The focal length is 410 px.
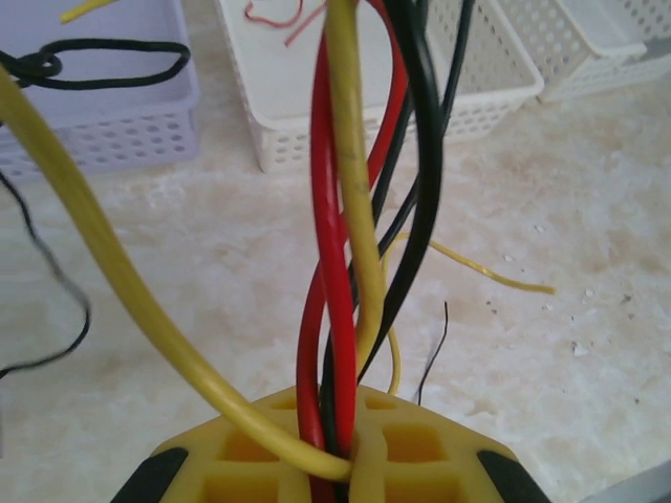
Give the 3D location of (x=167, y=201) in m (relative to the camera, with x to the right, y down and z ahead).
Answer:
(-0.134, -0.044, 0.341)

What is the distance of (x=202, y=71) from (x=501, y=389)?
393 millimetres

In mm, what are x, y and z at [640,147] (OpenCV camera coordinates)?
(354, -122, 463)

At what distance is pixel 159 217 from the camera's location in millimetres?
335

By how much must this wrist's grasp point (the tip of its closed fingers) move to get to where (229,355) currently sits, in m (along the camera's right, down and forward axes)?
(-0.074, 0.040, 0.210)

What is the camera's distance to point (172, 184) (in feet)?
1.140

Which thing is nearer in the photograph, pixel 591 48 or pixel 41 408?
pixel 41 408

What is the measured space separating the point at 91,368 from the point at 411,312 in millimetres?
243

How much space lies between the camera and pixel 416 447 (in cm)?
7.2

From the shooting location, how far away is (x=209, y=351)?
30.3cm

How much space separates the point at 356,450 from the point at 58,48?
1.501 ft

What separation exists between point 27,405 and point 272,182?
24.1 cm

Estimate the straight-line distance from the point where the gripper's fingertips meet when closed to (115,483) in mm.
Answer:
245

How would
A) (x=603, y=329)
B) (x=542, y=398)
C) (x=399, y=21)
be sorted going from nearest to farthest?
(x=399, y=21) → (x=542, y=398) → (x=603, y=329)

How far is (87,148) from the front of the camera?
29.9 centimetres

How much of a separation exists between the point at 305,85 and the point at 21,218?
27.3 centimetres

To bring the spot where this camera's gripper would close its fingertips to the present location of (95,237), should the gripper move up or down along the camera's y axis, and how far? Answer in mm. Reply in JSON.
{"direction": "up", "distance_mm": 36}

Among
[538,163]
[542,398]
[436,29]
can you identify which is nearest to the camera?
[542,398]

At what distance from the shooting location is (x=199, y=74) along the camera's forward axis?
0.395 m

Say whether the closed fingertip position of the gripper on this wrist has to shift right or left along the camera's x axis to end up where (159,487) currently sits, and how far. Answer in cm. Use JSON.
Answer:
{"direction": "left", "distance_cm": 2.3}

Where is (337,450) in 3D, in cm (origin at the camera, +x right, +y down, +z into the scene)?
(0.1, 3.2, 6.8)

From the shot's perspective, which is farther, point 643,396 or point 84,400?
point 643,396

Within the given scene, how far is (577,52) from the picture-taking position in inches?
15.62

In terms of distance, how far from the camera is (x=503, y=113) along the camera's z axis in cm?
38.1

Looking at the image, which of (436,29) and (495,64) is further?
(436,29)

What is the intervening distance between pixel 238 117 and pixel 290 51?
0.101 m

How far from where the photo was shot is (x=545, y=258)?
0.384 meters
